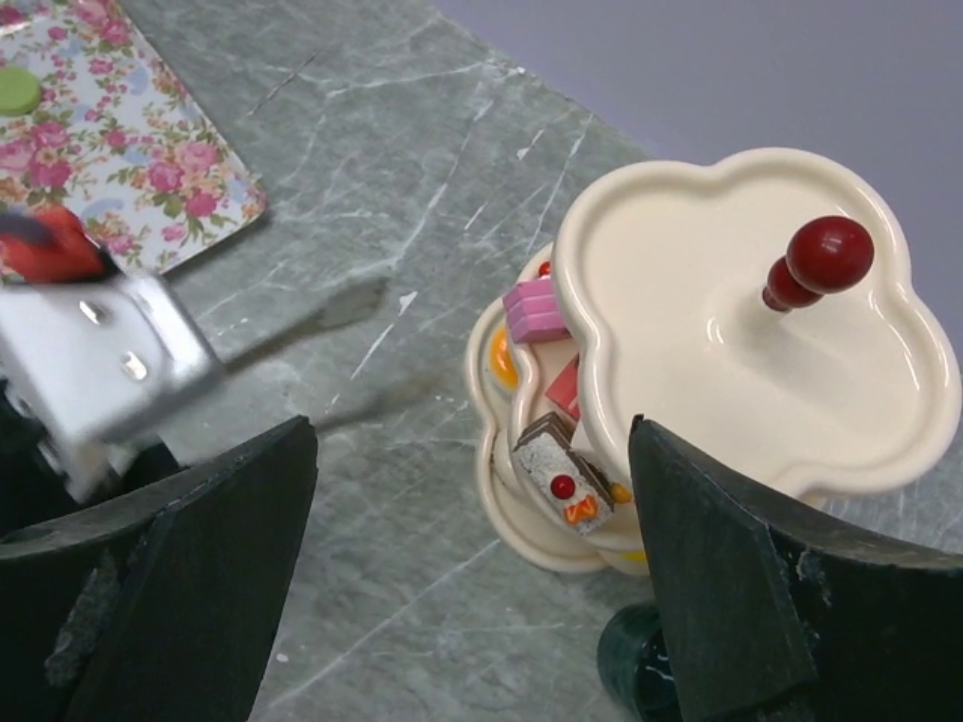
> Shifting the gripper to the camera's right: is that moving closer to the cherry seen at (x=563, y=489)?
Yes
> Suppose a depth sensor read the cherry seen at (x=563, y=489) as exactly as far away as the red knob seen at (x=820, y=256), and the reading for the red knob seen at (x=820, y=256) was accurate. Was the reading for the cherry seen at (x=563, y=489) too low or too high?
Too low
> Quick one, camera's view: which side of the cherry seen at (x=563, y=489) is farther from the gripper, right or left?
Right
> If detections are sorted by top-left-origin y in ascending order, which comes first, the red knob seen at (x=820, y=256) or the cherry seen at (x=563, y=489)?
The red knob
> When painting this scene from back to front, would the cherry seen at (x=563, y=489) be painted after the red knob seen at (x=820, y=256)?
No
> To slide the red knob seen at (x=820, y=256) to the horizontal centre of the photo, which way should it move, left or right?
Left
